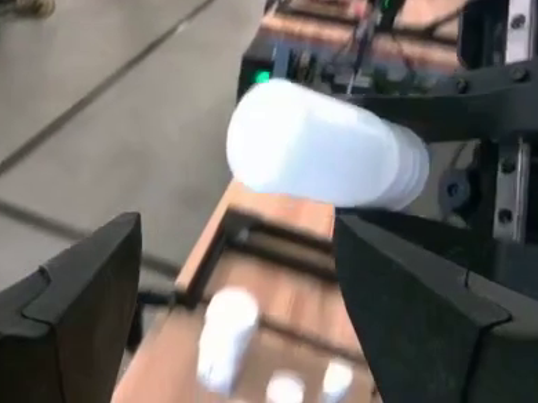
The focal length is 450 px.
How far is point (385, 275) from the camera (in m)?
0.082
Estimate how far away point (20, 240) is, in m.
1.762
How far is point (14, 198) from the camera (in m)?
1.959
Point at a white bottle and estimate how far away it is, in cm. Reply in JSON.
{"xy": [232, 312], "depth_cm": 35.2}
